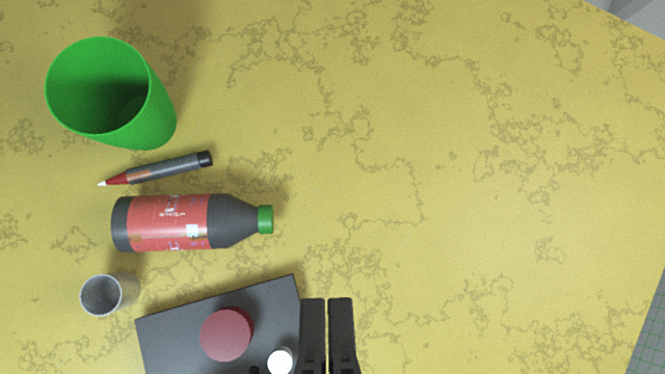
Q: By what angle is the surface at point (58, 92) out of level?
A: 88 deg.
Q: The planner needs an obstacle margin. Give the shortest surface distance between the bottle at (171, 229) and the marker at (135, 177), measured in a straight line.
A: 2 centimetres.
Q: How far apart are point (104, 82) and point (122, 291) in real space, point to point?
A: 21 centimetres.
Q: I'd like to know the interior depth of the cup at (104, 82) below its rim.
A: 11 centimetres.
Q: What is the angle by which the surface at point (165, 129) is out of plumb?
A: 9 deg.
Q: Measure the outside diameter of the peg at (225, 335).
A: 5 centimetres.
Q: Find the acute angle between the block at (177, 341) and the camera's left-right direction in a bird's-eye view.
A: 16 deg.
